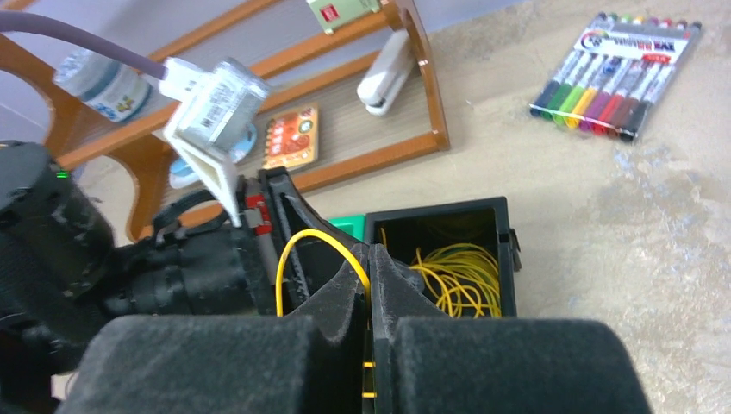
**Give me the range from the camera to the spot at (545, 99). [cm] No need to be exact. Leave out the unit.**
38

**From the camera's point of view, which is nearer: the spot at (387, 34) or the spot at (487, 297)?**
spot at (487, 297)

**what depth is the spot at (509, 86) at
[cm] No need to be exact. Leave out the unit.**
42

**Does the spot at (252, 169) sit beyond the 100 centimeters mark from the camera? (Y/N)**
N

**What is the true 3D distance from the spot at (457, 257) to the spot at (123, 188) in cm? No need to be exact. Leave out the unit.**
65

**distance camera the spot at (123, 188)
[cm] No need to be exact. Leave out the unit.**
69

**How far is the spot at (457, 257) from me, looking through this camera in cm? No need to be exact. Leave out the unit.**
35

